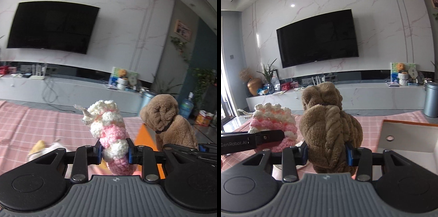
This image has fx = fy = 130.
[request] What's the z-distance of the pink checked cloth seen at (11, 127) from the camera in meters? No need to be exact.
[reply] 0.4 m.
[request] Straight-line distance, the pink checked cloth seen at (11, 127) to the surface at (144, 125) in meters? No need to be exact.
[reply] 0.5 m.
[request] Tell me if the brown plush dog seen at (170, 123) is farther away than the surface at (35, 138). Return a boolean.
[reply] False
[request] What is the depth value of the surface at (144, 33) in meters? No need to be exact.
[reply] 1.6 m.
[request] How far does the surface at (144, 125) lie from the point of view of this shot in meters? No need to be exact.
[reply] 0.4 m.
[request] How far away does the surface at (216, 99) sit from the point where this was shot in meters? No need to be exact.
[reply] 2.3 m.
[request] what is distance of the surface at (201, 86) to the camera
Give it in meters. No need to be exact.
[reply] 2.1 m.
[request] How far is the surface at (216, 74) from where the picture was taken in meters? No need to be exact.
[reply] 2.2 m.
